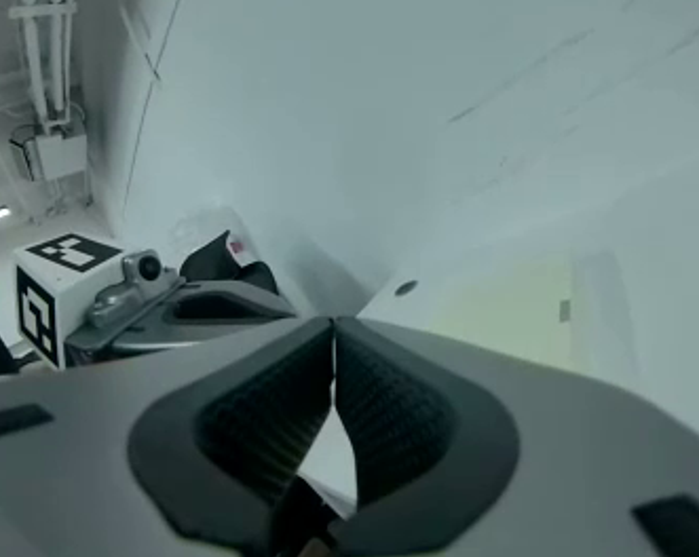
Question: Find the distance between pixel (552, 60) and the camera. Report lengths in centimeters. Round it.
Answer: 44 centimeters.

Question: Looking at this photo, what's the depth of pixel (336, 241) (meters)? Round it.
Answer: 1.10 meters.

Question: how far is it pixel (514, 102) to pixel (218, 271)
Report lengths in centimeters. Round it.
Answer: 107 centimeters.

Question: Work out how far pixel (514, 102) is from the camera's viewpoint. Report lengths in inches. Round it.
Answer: 21 inches.

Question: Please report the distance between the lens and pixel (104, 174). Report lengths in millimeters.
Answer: 3062 millimeters.

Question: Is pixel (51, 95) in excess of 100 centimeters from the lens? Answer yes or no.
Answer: Yes.

